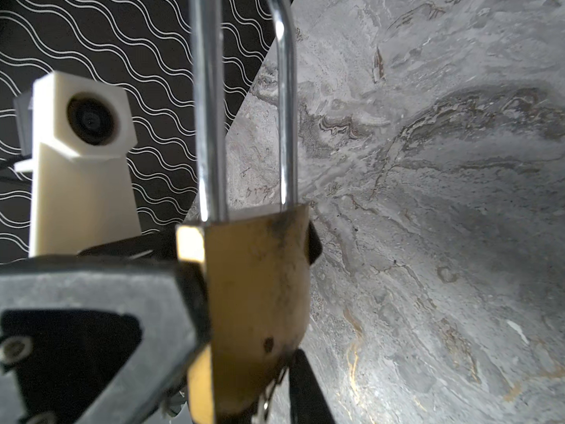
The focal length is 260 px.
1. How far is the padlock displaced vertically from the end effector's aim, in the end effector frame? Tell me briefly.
Should be 5 centimetres up.
